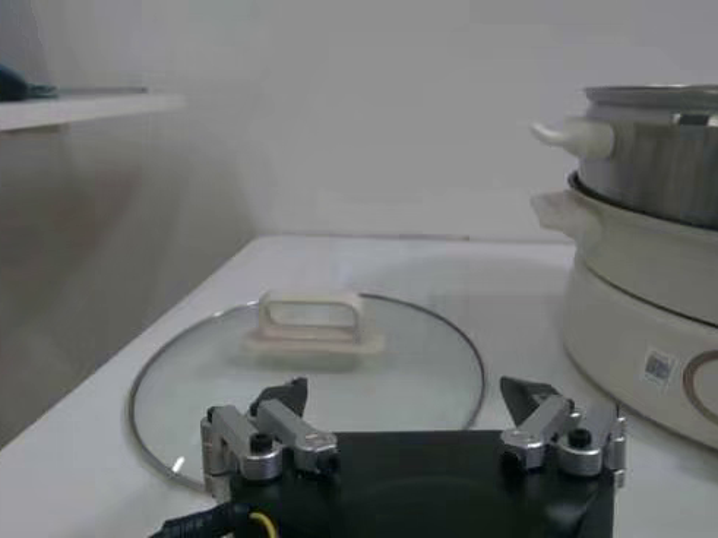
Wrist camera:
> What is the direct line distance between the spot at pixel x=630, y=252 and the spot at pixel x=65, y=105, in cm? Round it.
It's about 47 centimeters.
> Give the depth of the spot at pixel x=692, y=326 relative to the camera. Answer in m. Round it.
That's 0.28 meters.
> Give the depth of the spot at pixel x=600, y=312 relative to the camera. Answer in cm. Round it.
Approximately 35 centimeters.
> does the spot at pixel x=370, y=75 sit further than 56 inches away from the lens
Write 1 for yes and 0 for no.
0
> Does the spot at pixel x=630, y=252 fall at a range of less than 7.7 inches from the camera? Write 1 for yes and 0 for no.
0
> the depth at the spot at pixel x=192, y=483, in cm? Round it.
Roughly 29 centimeters from the viewpoint.
